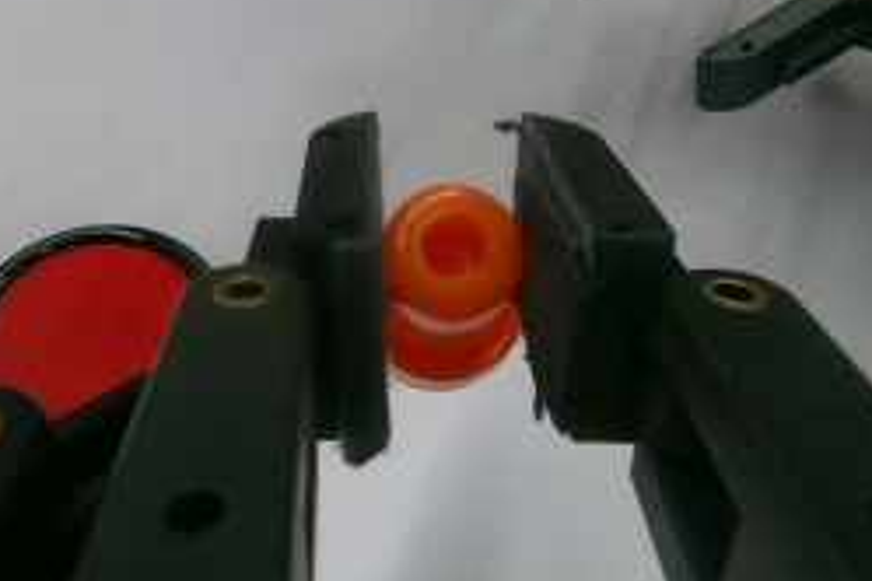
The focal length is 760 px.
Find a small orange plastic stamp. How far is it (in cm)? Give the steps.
Location: (453, 243)
Endpoints: (455, 187), (455, 386)
Size in the image = 386 - 187 = 199 px
Physical size ~ 2.9 cm
Distance from the camera = focal length * physical size / size in the image = 760 * 2.9 / 199 = 11.1 cm
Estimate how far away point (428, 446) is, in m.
0.202
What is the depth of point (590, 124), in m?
0.288
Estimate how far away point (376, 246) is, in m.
0.083
